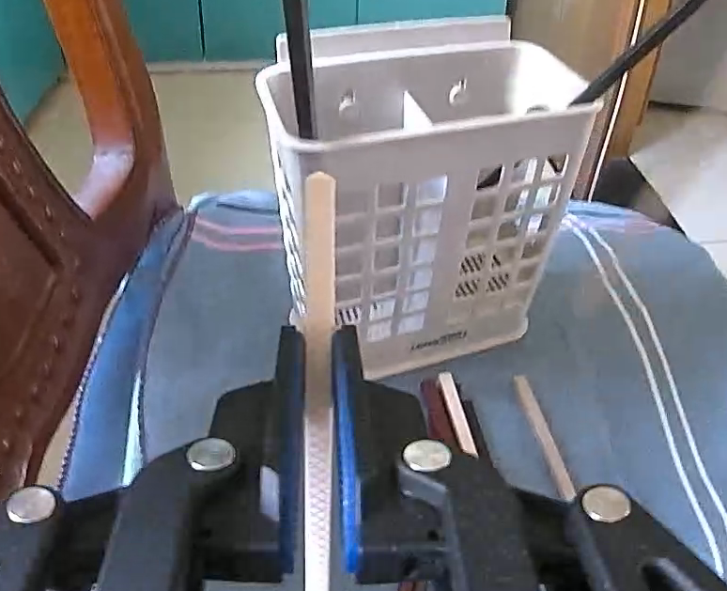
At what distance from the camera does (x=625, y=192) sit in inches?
46.78

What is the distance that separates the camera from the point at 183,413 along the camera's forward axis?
0.279 meters

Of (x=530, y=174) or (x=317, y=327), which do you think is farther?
(x=530, y=174)

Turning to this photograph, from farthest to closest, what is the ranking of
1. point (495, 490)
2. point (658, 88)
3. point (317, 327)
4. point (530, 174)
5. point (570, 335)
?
1. point (658, 88)
2. point (570, 335)
3. point (530, 174)
4. point (317, 327)
5. point (495, 490)

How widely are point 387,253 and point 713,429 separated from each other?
0.216 metres

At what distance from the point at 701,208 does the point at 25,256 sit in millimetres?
1359

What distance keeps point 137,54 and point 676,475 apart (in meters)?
0.374

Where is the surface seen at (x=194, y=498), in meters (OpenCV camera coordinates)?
(-0.022, 0.028, 0.071)

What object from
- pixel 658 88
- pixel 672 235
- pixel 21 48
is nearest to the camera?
pixel 672 235

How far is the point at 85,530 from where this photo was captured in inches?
2.65

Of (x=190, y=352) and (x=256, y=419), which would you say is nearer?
(x=256, y=419)

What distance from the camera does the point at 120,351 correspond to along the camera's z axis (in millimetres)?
283

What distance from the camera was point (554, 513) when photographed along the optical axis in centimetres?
7.5

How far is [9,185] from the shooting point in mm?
187

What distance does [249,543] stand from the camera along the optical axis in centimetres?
6.9

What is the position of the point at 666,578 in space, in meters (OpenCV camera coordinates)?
(0.038, 0.037, 0.059)

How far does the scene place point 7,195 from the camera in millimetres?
187

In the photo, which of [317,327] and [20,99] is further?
[20,99]

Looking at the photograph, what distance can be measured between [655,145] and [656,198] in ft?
0.872

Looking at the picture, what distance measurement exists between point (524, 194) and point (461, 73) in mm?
69

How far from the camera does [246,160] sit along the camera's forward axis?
47.07 inches

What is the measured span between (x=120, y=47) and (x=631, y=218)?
1.266 feet

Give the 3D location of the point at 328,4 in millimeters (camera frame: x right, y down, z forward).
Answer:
(-84, -756, 1368)
